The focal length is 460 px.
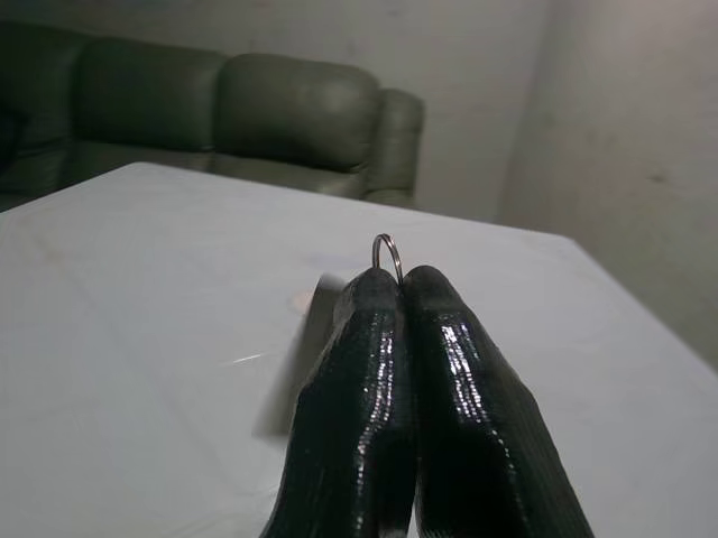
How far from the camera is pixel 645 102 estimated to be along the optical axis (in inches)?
34.16

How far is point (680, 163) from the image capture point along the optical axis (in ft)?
2.577

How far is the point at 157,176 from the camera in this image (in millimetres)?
863

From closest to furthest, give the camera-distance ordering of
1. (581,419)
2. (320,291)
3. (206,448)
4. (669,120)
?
(206,448) → (581,419) → (320,291) → (669,120)

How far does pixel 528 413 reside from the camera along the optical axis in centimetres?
6.3

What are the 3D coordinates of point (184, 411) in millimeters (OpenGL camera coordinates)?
(-108, -93, -286)

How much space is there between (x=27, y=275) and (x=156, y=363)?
0.187 m

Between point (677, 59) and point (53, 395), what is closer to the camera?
point (53, 395)

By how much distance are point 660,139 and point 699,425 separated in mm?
660

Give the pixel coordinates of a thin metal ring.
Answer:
[386,252]

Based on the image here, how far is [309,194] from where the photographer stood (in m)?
0.875

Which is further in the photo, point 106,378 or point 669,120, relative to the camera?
point 669,120

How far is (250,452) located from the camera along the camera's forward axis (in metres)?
0.263

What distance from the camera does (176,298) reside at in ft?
1.341

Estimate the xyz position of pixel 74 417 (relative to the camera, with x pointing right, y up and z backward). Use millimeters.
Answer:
(-167, -91, -269)

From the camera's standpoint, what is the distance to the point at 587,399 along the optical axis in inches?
13.95

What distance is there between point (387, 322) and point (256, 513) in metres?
0.202

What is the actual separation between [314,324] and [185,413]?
0.467 feet
